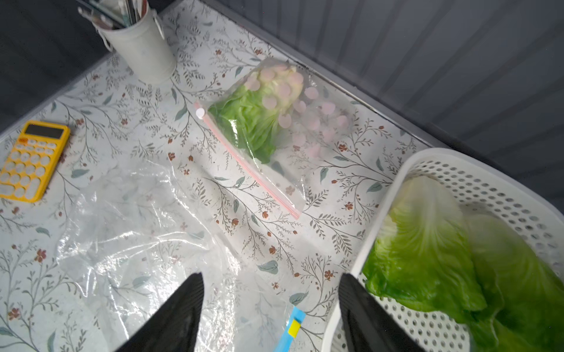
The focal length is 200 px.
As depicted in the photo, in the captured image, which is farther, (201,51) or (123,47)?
(201,51)

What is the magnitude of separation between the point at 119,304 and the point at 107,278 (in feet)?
0.144

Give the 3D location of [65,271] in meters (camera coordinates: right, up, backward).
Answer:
(-0.330, -0.147, -0.313)

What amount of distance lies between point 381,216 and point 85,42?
0.707 metres

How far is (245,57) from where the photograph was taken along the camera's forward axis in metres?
0.449

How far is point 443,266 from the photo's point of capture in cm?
23.1

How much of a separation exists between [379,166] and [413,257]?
16.9cm

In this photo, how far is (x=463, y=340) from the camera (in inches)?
11.22

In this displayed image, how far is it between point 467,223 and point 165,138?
50.1 centimetres

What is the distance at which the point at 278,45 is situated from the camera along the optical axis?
46.3 cm

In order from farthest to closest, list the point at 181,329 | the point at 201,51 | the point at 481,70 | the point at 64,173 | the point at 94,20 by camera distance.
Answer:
the point at 201,51
the point at 64,173
the point at 94,20
the point at 481,70
the point at 181,329

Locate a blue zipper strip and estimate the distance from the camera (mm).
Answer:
(293, 329), 215 mm

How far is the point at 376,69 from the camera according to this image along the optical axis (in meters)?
0.384

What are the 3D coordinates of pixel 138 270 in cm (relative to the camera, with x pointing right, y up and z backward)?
(-21.5, -14.5, -31.6)

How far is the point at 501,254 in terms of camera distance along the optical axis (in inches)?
9.36

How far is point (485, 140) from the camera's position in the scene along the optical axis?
350mm

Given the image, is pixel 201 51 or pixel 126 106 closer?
pixel 126 106

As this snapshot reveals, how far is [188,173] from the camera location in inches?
14.43
